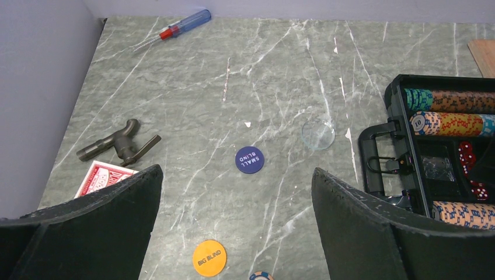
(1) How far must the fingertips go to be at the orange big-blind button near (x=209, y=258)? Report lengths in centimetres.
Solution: The fingertips are 26 cm from the orange big-blind button near (x=209, y=258).
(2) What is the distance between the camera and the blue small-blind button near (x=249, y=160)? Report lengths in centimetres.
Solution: About 42 cm from the camera.
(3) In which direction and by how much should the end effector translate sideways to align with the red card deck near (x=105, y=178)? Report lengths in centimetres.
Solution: Probably 22 cm left.
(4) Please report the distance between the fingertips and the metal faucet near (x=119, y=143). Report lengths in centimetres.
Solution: Looks like 33 cm.
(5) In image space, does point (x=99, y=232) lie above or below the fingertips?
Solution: In the frame, point (x=99, y=232) is below the fingertips.
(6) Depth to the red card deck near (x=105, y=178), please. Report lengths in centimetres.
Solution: Looks like 40 cm.
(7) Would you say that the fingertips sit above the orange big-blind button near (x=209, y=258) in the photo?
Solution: Yes.
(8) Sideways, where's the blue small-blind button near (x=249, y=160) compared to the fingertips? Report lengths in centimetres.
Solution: Should be 1 cm right.
